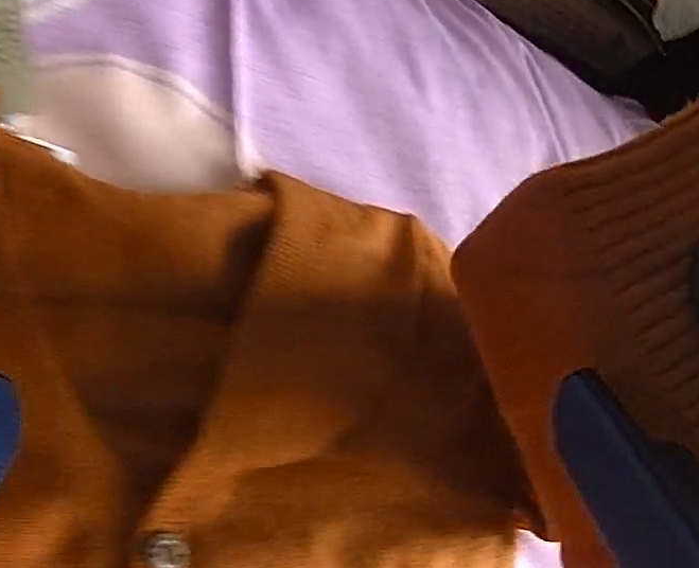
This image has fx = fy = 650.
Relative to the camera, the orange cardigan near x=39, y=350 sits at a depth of 16.8 cm.
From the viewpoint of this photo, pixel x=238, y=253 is 21.9 cm away.
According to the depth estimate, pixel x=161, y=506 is 16.8 cm from the camera.
